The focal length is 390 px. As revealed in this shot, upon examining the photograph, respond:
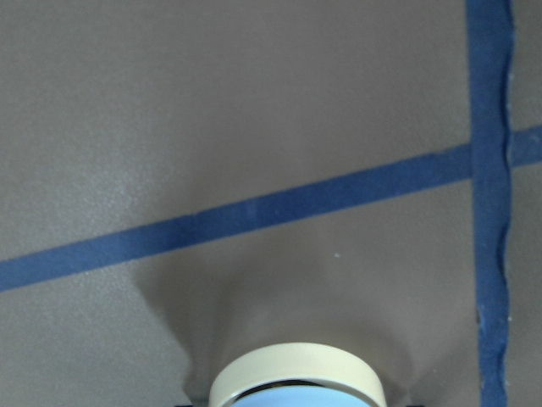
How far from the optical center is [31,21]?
9.2 centimetres

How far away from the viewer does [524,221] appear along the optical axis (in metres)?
0.121

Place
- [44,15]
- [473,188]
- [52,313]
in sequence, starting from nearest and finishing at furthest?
[44,15] < [473,188] < [52,313]

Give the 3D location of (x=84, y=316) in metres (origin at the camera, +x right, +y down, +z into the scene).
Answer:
(-0.066, 0.039, 0.139)

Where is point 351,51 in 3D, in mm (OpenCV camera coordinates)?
(19, -38, 96)

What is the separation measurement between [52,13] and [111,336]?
0.106 m

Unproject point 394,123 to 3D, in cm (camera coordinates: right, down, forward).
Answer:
(3.3, -2.2, 10.5)

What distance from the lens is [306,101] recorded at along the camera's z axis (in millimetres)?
102

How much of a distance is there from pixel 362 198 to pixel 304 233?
0.021 m

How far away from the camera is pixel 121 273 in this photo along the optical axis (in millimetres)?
130

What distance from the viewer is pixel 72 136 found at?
0.351 ft

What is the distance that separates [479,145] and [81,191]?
11.3 centimetres

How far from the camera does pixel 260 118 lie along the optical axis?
10.4 cm

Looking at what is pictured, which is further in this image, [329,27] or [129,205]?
[129,205]

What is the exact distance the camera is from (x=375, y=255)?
0.126m

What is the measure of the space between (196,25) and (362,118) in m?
0.047

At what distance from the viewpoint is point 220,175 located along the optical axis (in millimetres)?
112

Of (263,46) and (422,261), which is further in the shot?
(422,261)

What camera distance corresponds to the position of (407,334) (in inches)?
5.63

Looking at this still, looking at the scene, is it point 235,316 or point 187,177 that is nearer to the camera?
point 187,177

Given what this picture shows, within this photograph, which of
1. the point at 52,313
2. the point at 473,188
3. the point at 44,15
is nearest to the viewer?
the point at 44,15

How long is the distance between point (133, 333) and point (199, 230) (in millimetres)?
52

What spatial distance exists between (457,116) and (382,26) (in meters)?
0.032
